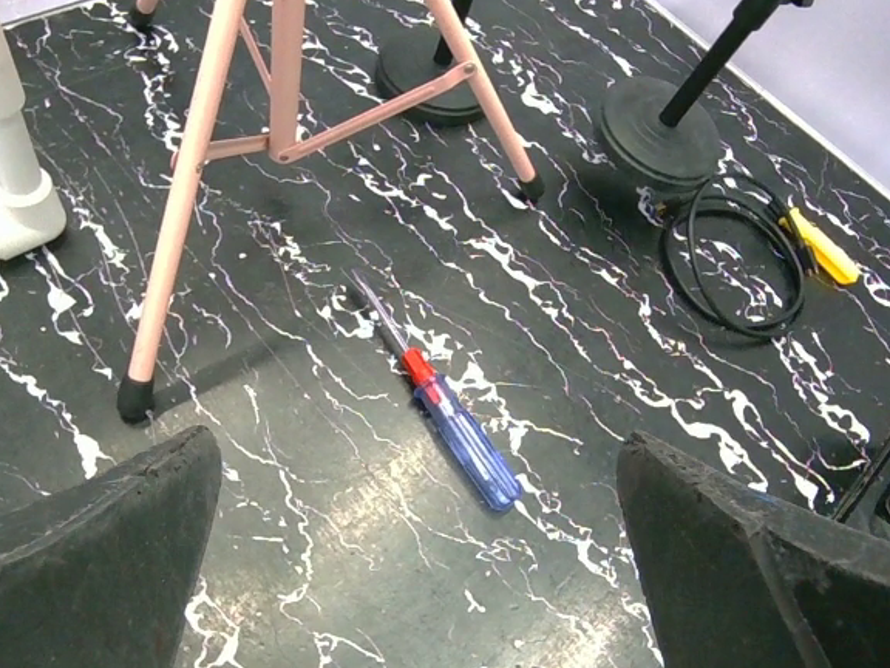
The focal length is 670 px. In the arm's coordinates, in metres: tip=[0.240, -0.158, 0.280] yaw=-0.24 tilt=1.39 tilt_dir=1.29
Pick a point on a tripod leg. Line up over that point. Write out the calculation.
Tripod leg: at (218, 68)
Spot straight below the gripper: (317, 615)
Gap right in the image ≈ -0.081 m
Gap up in the image ≈ 0.224 m
Image right, in the arm's axes = (cos(yaw), sin(yaw)) = (cos(-0.24), sin(-0.24)) = (0.971, -0.238)
Image up, in the arm's axes = (-sin(yaw), cos(yaw)) = (0.238, 0.971)
Move = gap right × image right + gap up × image up = -0.081 × (0.971, -0.238) + 0.224 × (0.238, 0.971) = (-0.025, 0.237) m
Goal = tip + move = (0.240, -0.158) + (-0.025, 0.237) = (0.215, 0.079) m
Length of the move = √((-0.025)² + 0.237²) = 0.238 m
Lined up before moving (within 0.02 m)? 0.238 ≥ 0.02, so no
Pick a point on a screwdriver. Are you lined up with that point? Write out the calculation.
Screwdriver: at (468, 443)
Spot straight below the gripper: (317, 615)
Gap right in the image ≈ 0.086 m
Gap up in the image ≈ 0.106 m
Image right, in the arm's axes = (cos(yaw), sin(yaw)) = (cos(-0.24), sin(-0.24)) = (0.971, -0.238)
Image up, in the arm's axes = (-sin(yaw), cos(yaw)) = (0.238, 0.971)
Move = gap right × image right + gap up × image up = 0.086 × (0.971, -0.238) + 0.106 × (0.238, 0.971) = (0.109, 0.082) m
Goal = tip + move = (0.240, -0.158) + (0.109, 0.082) = (0.349, -0.076) m
Length of the move = √(0.109² + 0.082²) = 0.136 m
Lined up (within 0.02 m)? 0.136 ≥ 0.02, so no
